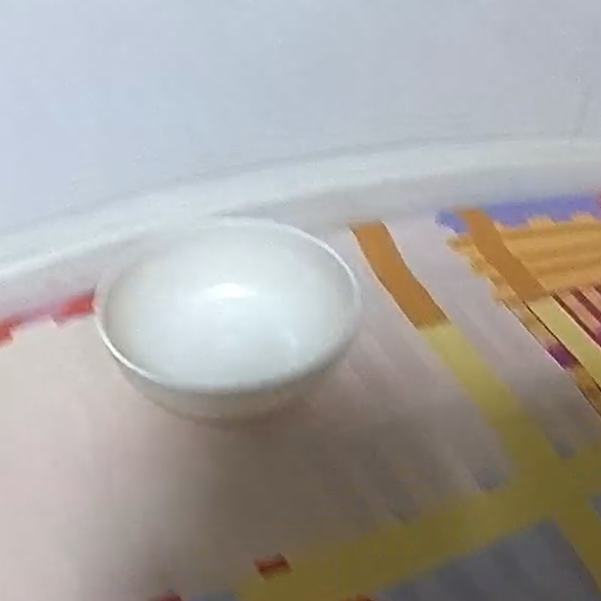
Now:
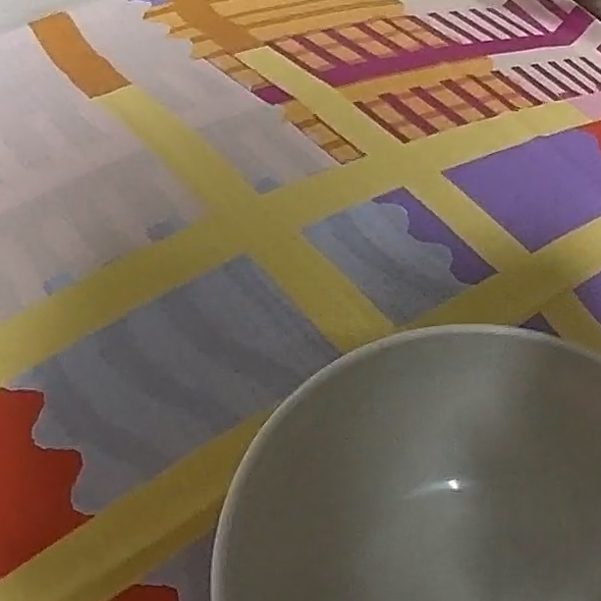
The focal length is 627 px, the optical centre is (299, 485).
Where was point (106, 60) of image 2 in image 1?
[425, 289]
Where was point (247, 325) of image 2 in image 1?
[552, 579]
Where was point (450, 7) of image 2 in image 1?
out of view
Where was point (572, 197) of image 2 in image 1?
out of view
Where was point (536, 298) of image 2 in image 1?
out of view
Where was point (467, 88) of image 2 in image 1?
out of view
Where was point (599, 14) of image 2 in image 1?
out of view
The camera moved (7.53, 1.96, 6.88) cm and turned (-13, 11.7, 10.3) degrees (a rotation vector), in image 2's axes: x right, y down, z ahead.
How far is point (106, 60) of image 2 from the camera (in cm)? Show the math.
Same point in image 1: (425, 289)
Lens distortion: too large to triangulate
Estimated depth: about 26.2 cm
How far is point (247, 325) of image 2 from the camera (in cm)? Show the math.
Same point in image 1: (552, 579)
Lens distortion: too large to triangulate
Estimated depth: about 21.0 cm
